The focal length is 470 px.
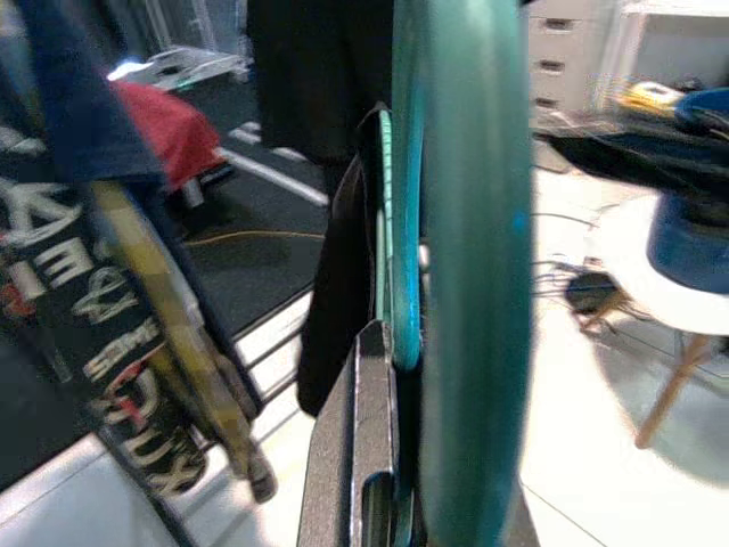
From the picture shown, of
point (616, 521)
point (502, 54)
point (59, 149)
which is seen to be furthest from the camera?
point (616, 521)

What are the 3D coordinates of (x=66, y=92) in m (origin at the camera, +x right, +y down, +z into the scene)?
(-0.225, -0.133, 0.343)

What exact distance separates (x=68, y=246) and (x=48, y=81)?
127 mm

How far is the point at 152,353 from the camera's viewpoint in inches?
18.49

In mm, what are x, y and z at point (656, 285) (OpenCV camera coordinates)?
(555, 28, 881)

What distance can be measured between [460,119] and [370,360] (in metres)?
0.047

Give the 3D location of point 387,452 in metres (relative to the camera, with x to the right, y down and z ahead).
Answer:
(0.003, 0.028, 0.070)

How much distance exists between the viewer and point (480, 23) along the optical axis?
0.069 meters

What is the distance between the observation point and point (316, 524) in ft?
0.215

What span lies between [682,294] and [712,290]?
1.92 inches

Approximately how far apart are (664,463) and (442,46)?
3.766 ft

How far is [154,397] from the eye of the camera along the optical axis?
503 mm

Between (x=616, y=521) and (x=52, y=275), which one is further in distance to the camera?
(x=616, y=521)

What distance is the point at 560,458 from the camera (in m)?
0.969

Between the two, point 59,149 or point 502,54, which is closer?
point 502,54

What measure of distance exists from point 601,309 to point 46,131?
1.188 meters

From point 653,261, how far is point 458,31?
1.007 metres

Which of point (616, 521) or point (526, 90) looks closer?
point (526, 90)

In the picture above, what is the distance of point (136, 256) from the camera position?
408mm

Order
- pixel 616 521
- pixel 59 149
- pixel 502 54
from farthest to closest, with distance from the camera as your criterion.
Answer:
pixel 616 521 → pixel 59 149 → pixel 502 54

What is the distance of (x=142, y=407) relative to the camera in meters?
0.493

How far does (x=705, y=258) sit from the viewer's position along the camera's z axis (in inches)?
32.59

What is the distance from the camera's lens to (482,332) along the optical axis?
73 millimetres
